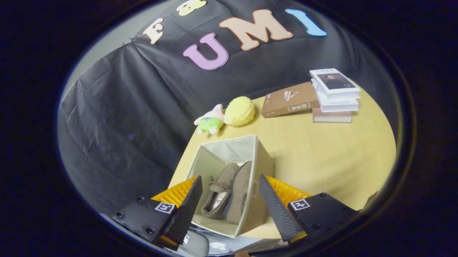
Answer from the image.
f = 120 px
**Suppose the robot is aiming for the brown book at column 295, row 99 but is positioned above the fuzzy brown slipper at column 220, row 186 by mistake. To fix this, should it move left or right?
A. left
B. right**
B.

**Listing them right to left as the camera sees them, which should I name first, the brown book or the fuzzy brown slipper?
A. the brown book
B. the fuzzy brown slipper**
A.

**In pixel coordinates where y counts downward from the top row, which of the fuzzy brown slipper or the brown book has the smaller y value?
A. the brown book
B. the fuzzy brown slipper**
A.

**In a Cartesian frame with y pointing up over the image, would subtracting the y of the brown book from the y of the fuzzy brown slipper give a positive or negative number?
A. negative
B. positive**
A.

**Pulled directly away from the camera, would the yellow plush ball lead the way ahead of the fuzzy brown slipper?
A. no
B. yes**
B.

